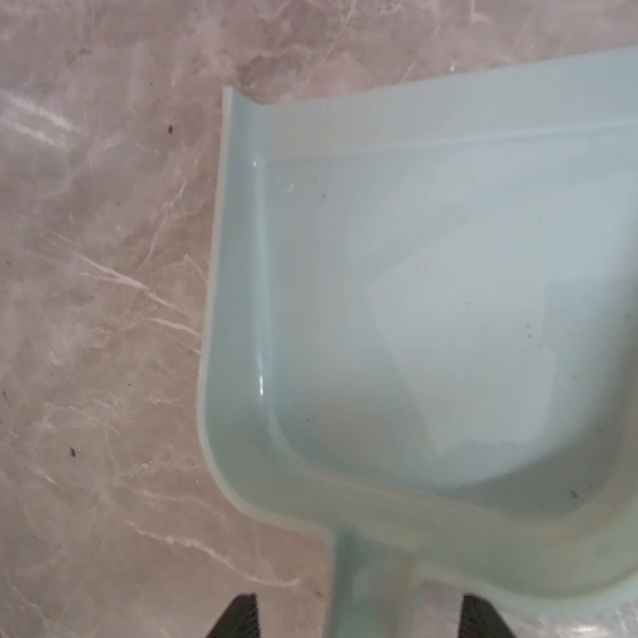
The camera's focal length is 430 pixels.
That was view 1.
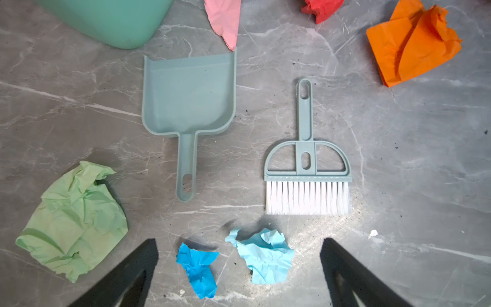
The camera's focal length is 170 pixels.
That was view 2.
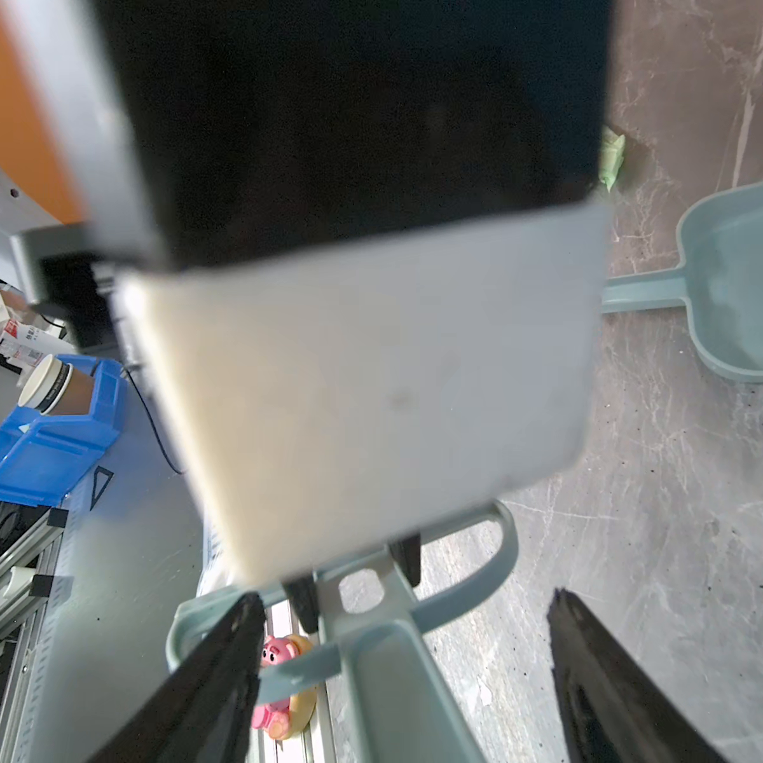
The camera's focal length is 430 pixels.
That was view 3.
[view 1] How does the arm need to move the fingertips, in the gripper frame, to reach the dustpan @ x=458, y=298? Looks like 1.1 in to the right, 2.1 in up and 2.0 in forward.
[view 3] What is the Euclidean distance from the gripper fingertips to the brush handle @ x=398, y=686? My estimate: 0.5 in.
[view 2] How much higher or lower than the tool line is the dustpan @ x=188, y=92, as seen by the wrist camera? Roughly 1.8 in up.
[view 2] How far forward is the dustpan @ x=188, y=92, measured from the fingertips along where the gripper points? The dustpan @ x=188, y=92 is 7.5 in ahead.
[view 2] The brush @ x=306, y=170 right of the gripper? Yes.
